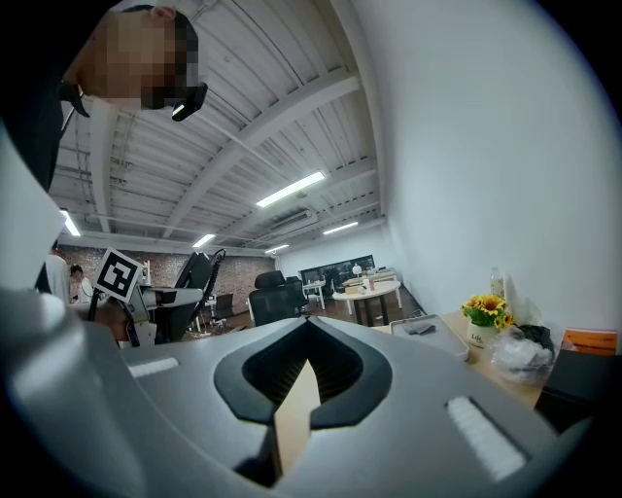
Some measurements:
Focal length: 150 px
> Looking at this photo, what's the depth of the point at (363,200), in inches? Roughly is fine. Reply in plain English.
In this image, the depth of the point at (363,200) is roughly 160 in.
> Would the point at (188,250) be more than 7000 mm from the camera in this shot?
no
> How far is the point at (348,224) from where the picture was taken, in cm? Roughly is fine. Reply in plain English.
From the viewpoint of this photo, the point at (348,224) is 458 cm away.
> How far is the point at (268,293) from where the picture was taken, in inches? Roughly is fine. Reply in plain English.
The z-distance from the camera to the point at (268,293) is 58 in.
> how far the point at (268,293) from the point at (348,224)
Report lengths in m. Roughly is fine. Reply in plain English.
The segment joining the point at (268,293) and the point at (348,224) has a length of 3.73 m.
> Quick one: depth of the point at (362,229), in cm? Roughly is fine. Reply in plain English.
The z-distance from the camera to the point at (362,229) is 453 cm.
